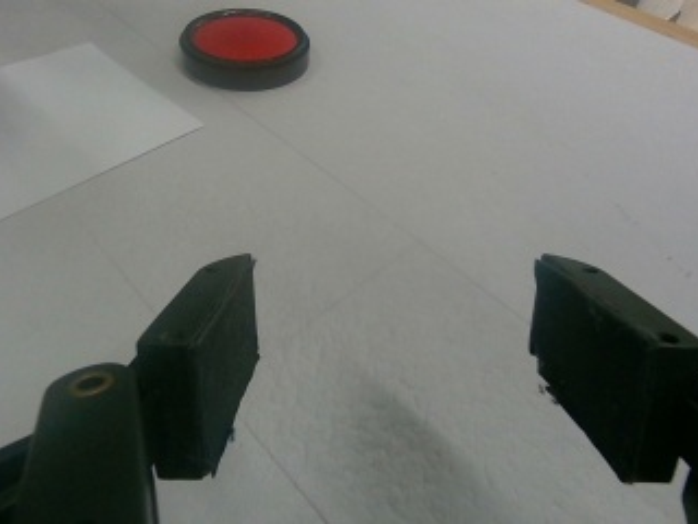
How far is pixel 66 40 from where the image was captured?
261mm

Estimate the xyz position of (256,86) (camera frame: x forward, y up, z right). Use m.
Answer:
(0.241, 0.090, -0.047)

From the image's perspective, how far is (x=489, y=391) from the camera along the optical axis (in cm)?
14.6

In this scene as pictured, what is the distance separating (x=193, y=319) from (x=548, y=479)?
109 mm

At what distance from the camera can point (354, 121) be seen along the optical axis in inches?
9.20

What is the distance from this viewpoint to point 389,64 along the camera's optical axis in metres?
0.273

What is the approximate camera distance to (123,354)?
143 mm

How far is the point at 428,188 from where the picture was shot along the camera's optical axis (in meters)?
0.205

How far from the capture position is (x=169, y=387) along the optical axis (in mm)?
69

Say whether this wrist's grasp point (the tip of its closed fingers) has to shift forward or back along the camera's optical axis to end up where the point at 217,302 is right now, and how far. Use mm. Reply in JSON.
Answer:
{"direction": "back", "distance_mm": 32}

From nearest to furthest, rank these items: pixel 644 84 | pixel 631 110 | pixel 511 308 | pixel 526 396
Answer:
pixel 526 396 → pixel 511 308 → pixel 631 110 → pixel 644 84

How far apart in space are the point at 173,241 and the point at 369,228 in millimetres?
74

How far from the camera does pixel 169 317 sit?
7.6 cm

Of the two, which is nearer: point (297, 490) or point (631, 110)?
point (297, 490)

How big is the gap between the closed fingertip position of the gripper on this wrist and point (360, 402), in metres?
0.045

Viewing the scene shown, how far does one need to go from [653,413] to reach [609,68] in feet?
0.966

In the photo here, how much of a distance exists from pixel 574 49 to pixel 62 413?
1.139 ft

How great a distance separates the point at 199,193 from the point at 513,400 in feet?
0.458

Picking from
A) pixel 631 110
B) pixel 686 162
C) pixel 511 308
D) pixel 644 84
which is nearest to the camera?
pixel 511 308

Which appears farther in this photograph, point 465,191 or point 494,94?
point 494,94

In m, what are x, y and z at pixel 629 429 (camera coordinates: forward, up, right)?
(0.069, -0.025, 0.041)

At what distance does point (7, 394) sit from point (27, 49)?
20.4cm

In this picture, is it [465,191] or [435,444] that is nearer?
[435,444]

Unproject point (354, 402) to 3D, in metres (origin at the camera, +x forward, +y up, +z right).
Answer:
(0.140, -0.042, 0.002)

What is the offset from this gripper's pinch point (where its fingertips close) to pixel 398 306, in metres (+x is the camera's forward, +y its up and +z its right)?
(0.051, -0.009, 0.007)

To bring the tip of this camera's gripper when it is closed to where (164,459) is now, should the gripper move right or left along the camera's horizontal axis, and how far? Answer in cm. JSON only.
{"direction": "left", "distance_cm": 3.8}

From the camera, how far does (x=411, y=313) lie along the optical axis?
16.2 centimetres
